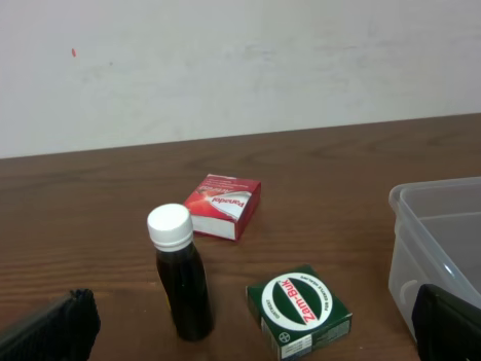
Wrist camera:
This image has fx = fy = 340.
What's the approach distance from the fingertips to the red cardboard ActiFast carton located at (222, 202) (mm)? 258 millimetres from the fingertips.
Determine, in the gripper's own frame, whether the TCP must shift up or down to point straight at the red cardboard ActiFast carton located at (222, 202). Go down.
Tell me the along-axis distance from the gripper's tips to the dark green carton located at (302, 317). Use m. 0.111 metres from the fingertips.
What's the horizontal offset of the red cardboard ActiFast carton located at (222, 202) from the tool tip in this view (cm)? Approximately 2.8 centimetres left.
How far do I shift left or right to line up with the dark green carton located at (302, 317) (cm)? It comes to 4.2 centimetres right.
